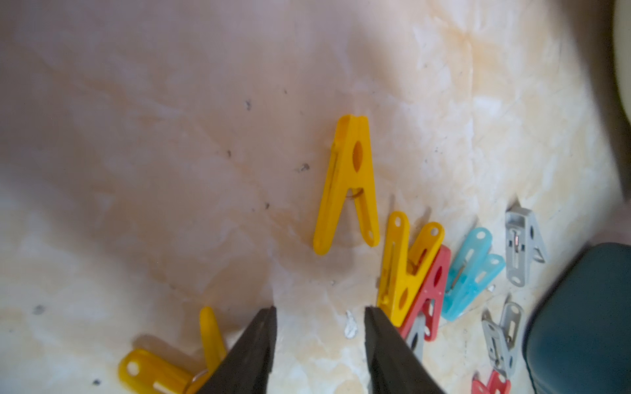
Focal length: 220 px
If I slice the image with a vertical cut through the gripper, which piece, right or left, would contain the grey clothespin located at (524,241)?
Right.
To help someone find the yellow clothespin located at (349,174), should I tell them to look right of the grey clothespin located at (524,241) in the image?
No.
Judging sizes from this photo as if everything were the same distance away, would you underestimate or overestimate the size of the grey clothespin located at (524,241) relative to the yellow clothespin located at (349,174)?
Underestimate.
